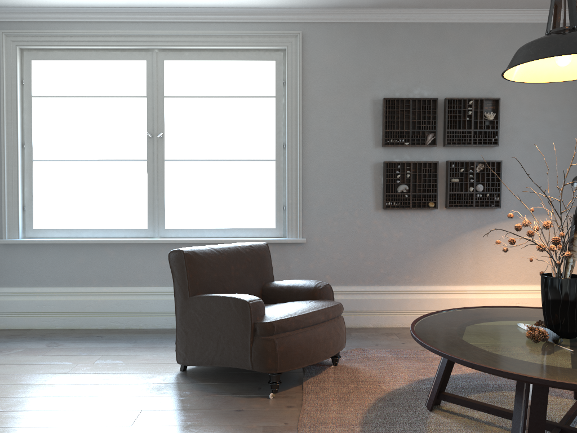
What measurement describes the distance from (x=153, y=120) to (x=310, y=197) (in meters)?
1.53

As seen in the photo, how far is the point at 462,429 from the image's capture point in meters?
2.37

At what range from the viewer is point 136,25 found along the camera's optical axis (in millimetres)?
4311

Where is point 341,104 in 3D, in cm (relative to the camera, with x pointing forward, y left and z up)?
(435, -46, 95)

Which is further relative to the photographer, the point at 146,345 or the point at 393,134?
the point at 393,134

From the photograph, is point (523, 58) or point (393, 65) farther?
point (393, 65)

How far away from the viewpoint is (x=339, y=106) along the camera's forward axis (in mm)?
4349

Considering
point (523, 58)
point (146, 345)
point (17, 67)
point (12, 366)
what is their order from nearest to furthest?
point (523, 58)
point (12, 366)
point (146, 345)
point (17, 67)

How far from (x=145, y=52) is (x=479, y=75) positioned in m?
2.93

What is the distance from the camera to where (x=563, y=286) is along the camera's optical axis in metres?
2.15

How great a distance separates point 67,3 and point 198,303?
2.84 m

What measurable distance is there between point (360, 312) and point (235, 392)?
176 cm

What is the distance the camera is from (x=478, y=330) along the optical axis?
2.33 m

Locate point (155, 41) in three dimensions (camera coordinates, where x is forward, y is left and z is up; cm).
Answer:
(430, 115, 148)

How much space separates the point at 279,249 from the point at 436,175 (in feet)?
4.92

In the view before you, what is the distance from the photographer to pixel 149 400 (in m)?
2.75

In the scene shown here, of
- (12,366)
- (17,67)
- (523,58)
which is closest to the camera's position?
(523,58)

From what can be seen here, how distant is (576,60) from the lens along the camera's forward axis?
2.33 meters

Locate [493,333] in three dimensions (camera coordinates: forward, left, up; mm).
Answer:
(2274, -932, -547)

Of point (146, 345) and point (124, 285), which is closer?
point (146, 345)

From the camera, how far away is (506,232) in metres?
4.39

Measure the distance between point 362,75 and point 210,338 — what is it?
8.61ft

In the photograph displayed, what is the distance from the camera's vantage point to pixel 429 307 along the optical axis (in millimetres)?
4351
